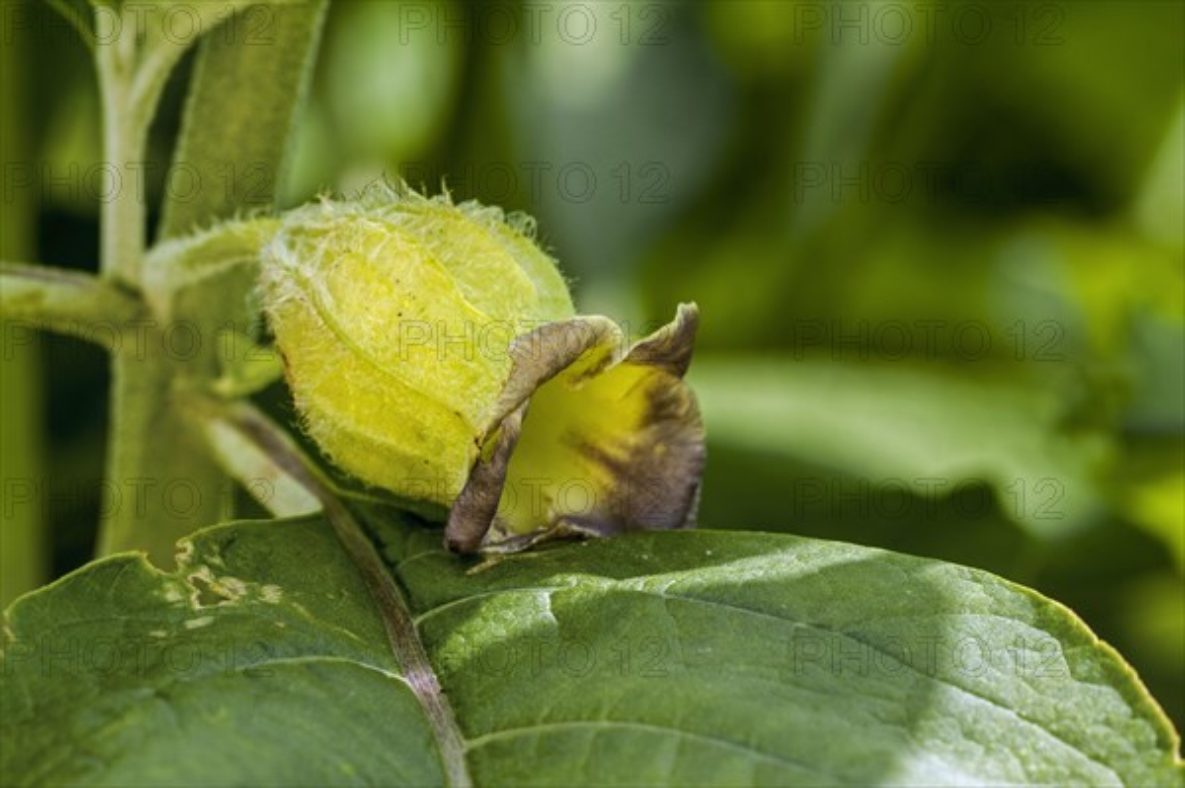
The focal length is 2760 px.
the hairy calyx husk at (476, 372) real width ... 0.017 m.
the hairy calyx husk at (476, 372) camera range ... 0.163 m.
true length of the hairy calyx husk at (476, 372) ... 0.030 m.
